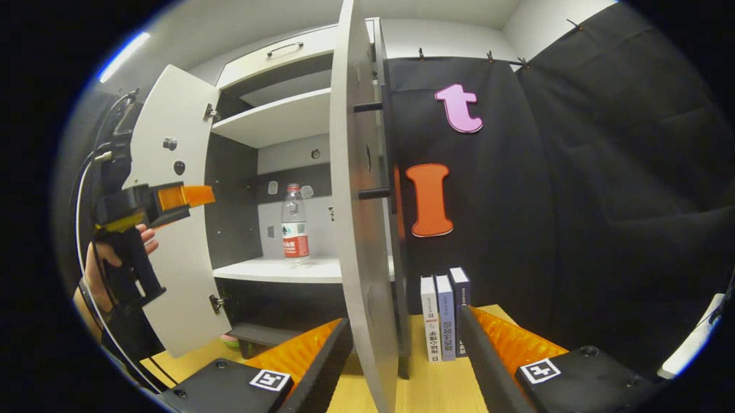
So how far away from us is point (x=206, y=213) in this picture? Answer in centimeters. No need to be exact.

56

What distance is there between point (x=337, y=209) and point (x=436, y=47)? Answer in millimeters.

1438

